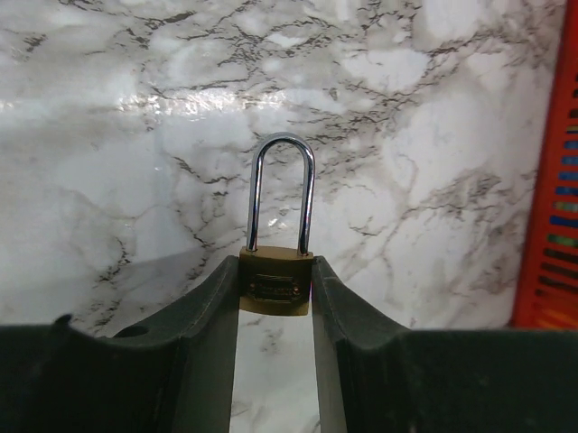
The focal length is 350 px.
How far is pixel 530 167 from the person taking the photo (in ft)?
1.130

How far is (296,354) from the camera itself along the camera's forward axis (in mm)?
209

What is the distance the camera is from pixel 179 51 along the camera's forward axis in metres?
0.143

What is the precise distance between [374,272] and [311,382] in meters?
0.081

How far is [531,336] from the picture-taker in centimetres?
3.3

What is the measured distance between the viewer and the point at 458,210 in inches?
11.16

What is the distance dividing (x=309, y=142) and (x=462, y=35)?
0.155 m

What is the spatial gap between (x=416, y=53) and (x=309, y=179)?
0.458 ft

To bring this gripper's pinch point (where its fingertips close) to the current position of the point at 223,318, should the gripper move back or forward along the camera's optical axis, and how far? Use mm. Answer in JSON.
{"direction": "back", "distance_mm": 41}

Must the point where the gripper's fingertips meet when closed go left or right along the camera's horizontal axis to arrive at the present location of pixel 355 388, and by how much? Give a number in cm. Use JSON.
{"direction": "right", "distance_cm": 1.6}

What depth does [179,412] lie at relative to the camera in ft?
0.224

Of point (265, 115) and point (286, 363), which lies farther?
point (286, 363)

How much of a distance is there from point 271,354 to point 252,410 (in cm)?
3.3

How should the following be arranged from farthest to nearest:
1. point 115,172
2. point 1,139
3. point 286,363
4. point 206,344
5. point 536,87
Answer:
point 536,87 > point 286,363 > point 115,172 > point 1,139 > point 206,344

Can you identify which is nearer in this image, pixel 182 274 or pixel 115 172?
pixel 115 172

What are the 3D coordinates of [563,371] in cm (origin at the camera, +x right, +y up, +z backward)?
(2.4, -1.3, -3.1)

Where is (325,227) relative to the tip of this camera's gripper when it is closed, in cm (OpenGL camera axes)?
(2.6, 1.5, -5.6)

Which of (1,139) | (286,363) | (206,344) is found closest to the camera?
(206,344)

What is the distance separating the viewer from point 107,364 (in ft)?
0.148

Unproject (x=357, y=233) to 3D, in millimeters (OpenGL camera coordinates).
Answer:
(41, -8, -221)

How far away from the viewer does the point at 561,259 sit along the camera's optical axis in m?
0.334

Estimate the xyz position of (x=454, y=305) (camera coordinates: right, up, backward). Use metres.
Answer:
(0.142, -0.074, -0.307)

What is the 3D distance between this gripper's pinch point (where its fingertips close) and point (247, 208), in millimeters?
38

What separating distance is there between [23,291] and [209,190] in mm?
80

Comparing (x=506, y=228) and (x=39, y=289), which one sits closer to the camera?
(x=39, y=289)

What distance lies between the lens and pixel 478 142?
0.927 ft

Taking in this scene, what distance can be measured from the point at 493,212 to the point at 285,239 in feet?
0.740
